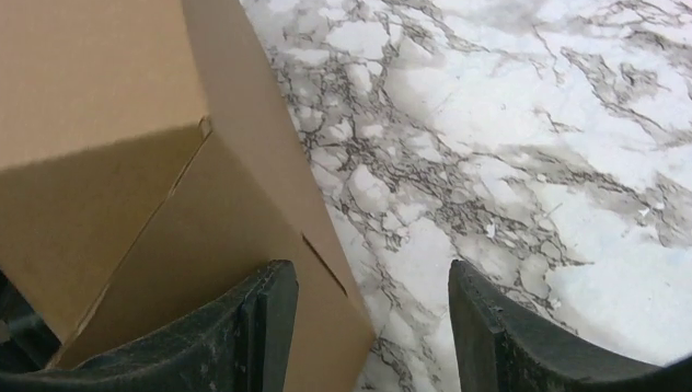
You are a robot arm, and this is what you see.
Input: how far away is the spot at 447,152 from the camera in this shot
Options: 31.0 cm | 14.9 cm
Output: 31.0 cm
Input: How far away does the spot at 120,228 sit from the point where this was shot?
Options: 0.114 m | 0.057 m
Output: 0.114 m
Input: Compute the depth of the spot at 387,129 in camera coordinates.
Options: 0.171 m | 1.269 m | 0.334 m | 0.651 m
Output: 0.334 m
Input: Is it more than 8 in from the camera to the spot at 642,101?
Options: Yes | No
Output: Yes
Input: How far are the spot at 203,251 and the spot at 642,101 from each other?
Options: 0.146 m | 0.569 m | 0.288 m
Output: 0.288 m
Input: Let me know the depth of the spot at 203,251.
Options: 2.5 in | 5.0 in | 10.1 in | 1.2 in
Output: 5.0 in
